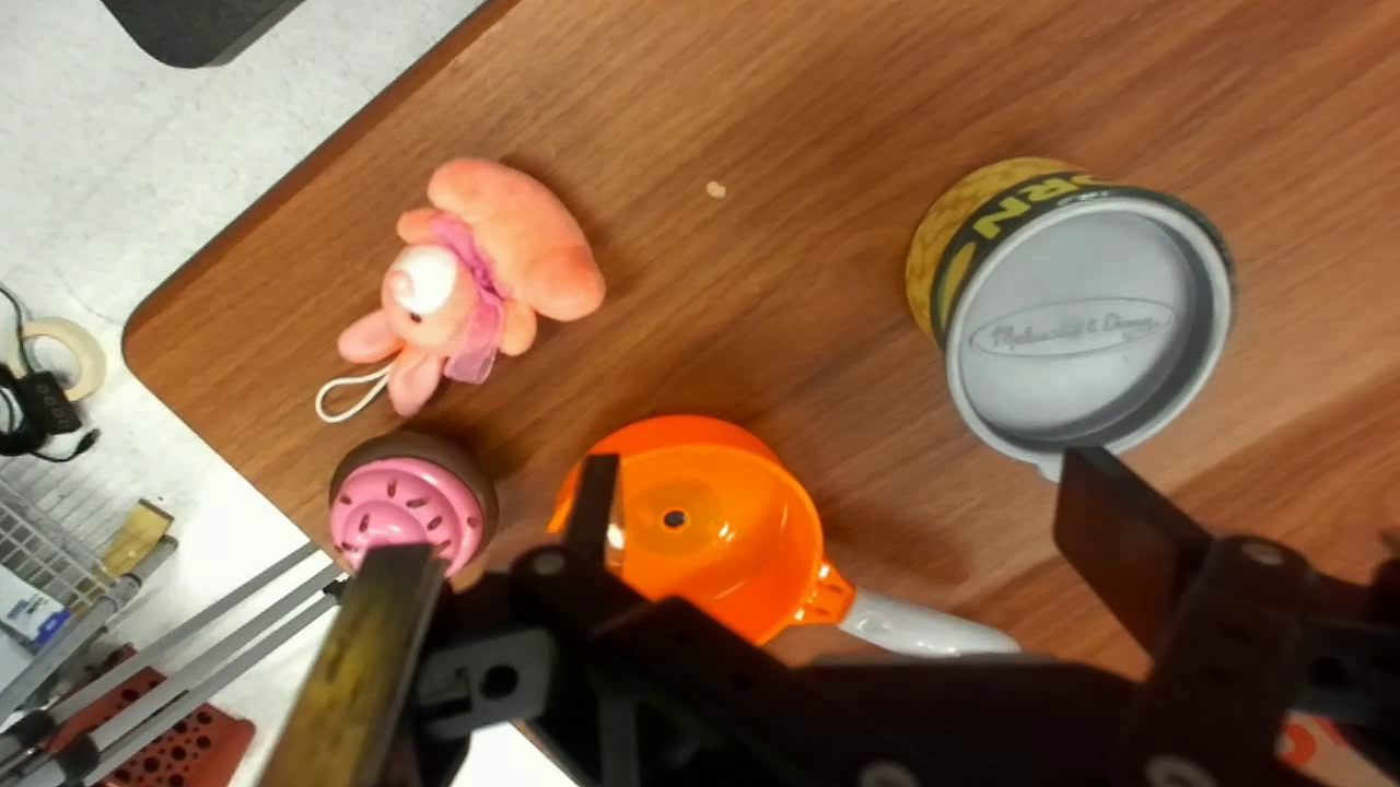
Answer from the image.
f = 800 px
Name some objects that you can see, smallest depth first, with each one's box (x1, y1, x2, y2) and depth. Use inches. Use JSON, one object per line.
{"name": "can with gray lid", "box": [906, 158, 1234, 479], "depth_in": 7.4}
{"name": "pink plush squirrel toy", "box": [316, 158, 605, 423], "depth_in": 8.4}
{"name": "pink toy donut", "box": [329, 432, 499, 576], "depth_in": 9.0}
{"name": "orange toy pan", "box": [590, 415, 1017, 656], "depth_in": 10.7}
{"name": "tape roll", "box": [0, 317, 106, 402], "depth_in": 40.5}
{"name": "black plastic object", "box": [15, 372, 82, 434], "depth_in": 40.7}
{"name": "white wire rack", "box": [0, 477, 121, 612], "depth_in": 42.3}

